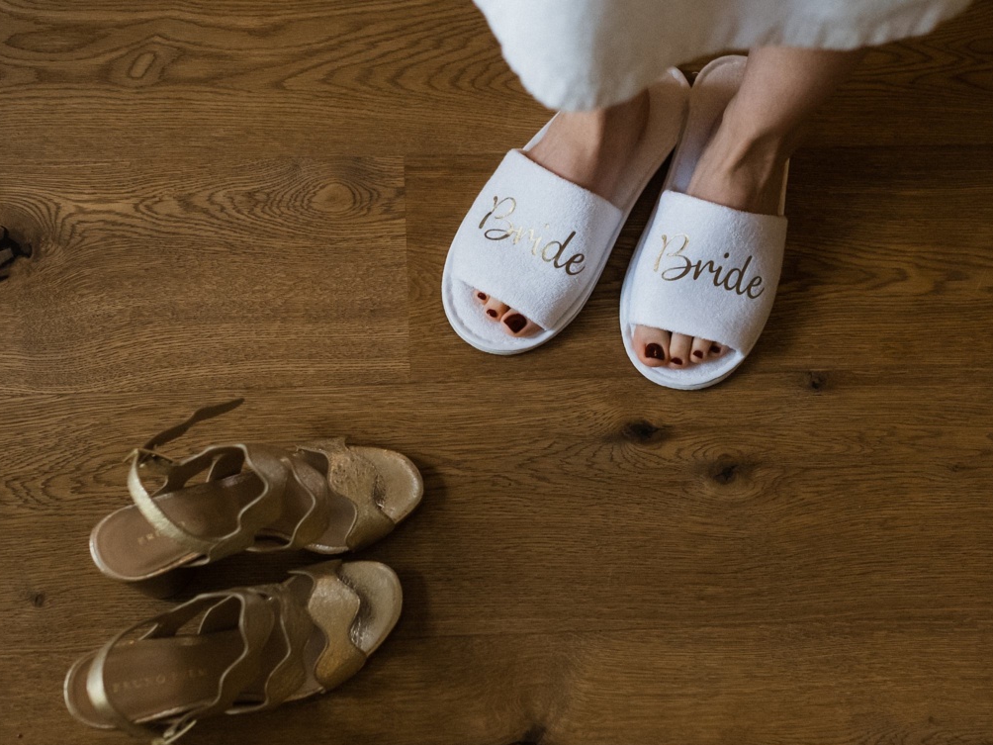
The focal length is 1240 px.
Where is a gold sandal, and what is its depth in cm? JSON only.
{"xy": [252, 504], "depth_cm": 84.2}
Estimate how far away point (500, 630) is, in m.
0.94
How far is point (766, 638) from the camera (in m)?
0.94
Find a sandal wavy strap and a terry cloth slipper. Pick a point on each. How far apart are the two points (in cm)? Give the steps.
Sandal wavy strap: at (238, 652), depth ≈ 89.0 cm
Terry cloth slipper: at (703, 253), depth ≈ 94.7 cm
Offset in the image plane ≈ 44.9 cm
Depth offset = 94.7 − 89.0 = 5.7 cm
Straight-line distance = √(offset in the image plane² + depth offset²) = √(44.9² + 5.7²) = 45.3 cm
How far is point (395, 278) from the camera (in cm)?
100.8
